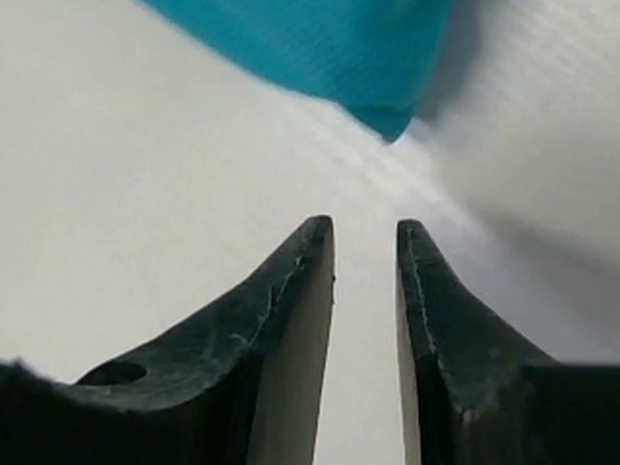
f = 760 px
**Question:** Give me the range from the camera to the point at column 245, row 289. Answer in inches. Number only.
**Answer:** 4.3

**Question:** Give me the range from the camera to the point at column 547, row 305. Answer in inches. Number only.
**Answer:** 6.6

**Question:** Give me the range from the camera to the point at column 219, row 92. Answer in inches. Number only.
**Answer:** 7.6

**Question:** Give me the range from the camera to the point at column 33, row 190. Answer in inches. Number only.
**Answer:** 9.4

**Question:** Give me the range from the camera to the point at column 305, row 97. Answer in inches. Number only.
**Answer:** 7.2

**Question:** Give me the range from the camera to the point at column 473, row 2. Answer in inches. Number only.
**Answer:** 6.1

**Question:** Camera-to-point at column 471, row 363 range? Answer in inches. Number only.
**Answer:** 3.2

